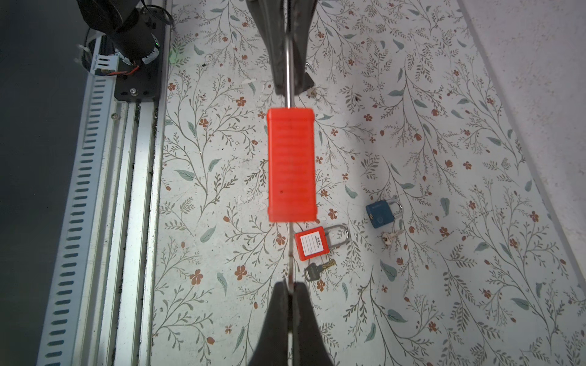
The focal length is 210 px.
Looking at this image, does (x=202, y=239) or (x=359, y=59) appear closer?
(x=202, y=239)

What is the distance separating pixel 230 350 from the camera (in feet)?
0.922

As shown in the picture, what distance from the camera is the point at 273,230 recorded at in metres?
0.331

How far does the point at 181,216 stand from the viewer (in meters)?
0.322

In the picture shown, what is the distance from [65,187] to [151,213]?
134 millimetres

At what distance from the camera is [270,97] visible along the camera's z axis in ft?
1.306

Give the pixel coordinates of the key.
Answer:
(290, 269)

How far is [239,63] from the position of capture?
1.355 ft

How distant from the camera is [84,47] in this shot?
38.2cm

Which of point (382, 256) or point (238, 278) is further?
point (382, 256)

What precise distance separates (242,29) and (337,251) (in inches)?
17.97

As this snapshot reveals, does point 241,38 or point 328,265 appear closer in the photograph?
point 328,265

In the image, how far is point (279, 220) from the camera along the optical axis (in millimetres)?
85

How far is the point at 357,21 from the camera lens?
1.576ft

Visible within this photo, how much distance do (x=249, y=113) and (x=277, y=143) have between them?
0.320 metres

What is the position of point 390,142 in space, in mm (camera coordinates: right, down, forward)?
(193, -62, 400)

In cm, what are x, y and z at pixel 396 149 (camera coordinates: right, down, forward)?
(20.4, -4.9, 39.6)

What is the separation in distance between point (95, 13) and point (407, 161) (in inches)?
21.03
